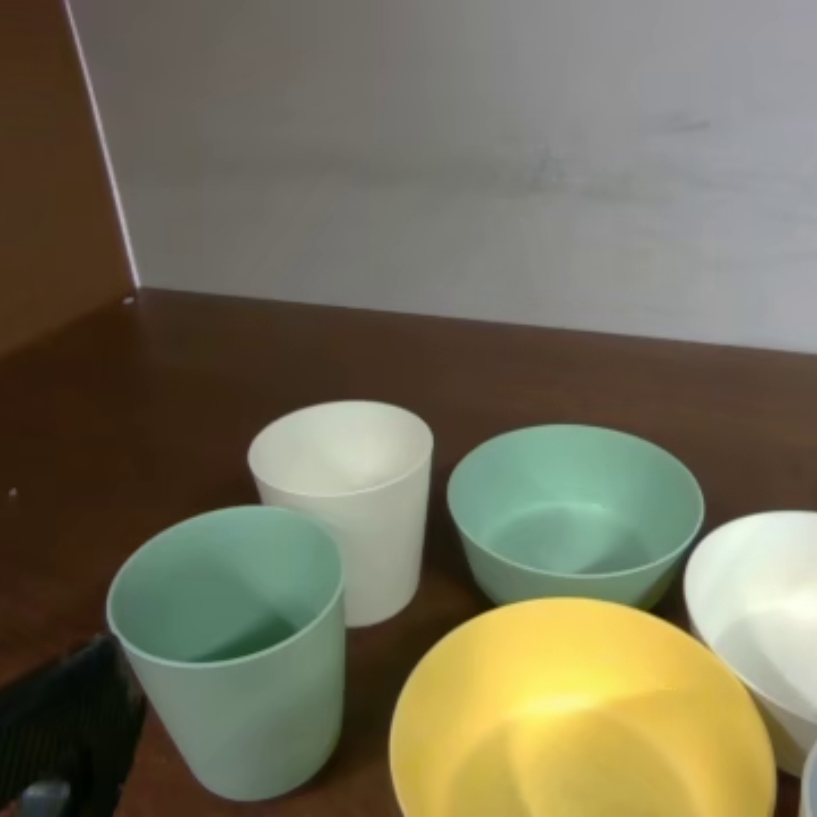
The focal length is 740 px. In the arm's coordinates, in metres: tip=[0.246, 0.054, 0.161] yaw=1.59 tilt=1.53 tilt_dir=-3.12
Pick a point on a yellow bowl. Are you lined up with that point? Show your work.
Yellow bowl: pixel (575, 716)
Going straight down, the gripper lands: below the picture
Offset right in the picture: about 0.032 m
Offset up in the picture: about 0.127 m
Picture right, in the arm's axes = (cos(yaw), sin(yaw)) = (cos(1.59), sin(1.59)) = (-0.019, 1.000)
Picture up, in the arm's axes = (-sin(yaw), cos(yaw)) = (-1.000, -0.019)
Move = offset right * picture right + offset up * picture up = 0.032 * (-0.019, 1.000) + 0.127 * (-1.000, -0.019) = (-0.128, 0.030) m
New position = tip + move = (0.246, 0.054) + (-0.128, 0.030) = (0.118, 0.084) m
Length of the move = sqrt((-0.128)^2 + 0.030^2) = 0.131 m
Lined up (within 0.02 m)? 0.131 >= 0.02, so no
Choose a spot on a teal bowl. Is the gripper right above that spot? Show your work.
Teal bowl: pixel (575, 500)
Going straight down, the gripper lands: below the picture
Offset right in the picture: about 0.044 m
Offset up in the picture: about 0.268 m
Picture right, in the arm's axes = (cos(yaw), sin(yaw)) = (cos(1.59), sin(1.59)) = (-0.019, 1.000)
Picture up, in the arm's axes = (-sin(yaw), cos(yaw)) = (-1.000, -0.019)
Move = offset right * picture right + offset up * picture up = 0.044 * (-0.019, 1.000) + 0.268 * (-1.000, -0.019) = (-0.269, 0.039) m
New position = tip + move = (0.246, 0.054) + (-0.269, 0.039) = (-0.023, 0.093) m
Length of the move = sqrt((-0.269)^2 + 0.039^2) = 0.272 m
Lined up (within 0.02 m)? 0.272 >= 0.02, so no
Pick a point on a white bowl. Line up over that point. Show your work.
White bowl: pixel (797, 575)
Going straight down, the gripper lands: below the picture
Offset right in the picture: about 0.141 m
Offset up in the picture: about 0.196 m
Picture right, in the arm's axes = (cos(yaw), sin(yaw)) = (cos(1.59), sin(1.59)) = (-0.019, 1.000)
Picture up, in the arm's axes = (-sin(yaw), cos(yaw)) = (-1.000, -0.019)
Move = offset right * picture right + offset up * picture up = 0.141 * (-0.019, 1.000) + 0.196 * (-1.000, -0.019) = (-0.199, 0.137) m
New position = tip + move = (0.246, 0.054) + (-0.199, 0.137) = (0.047, 0.191) m
Length of the move = sqrt((-0.199)^2 + 0.137^2) = 0.242 m
Already lined up (within 0.02 m)? 0.242 >= 0.02, so no
